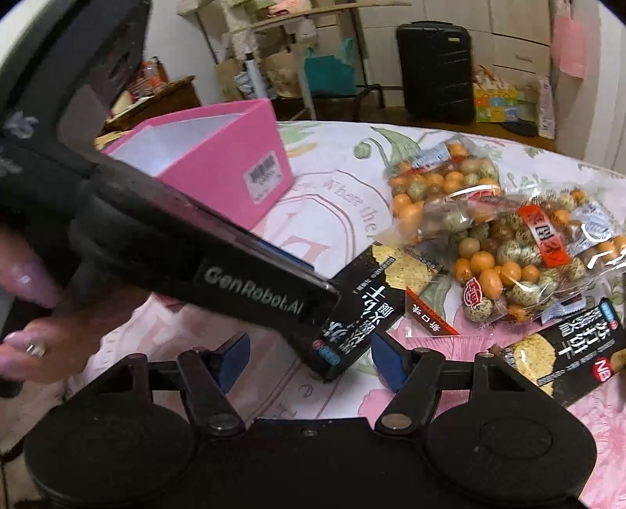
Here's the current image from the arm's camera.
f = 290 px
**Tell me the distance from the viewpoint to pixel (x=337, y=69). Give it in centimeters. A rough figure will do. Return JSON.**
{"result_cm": 123}

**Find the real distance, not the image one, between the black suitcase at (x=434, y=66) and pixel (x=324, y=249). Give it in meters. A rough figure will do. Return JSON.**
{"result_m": 1.35}

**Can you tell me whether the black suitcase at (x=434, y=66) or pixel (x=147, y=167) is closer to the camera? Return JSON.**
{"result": "pixel (x=147, y=167)"}

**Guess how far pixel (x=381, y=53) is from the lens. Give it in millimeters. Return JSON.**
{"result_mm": 1220}

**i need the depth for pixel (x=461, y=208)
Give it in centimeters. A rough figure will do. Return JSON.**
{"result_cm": 18}

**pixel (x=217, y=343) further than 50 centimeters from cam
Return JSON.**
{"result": false}

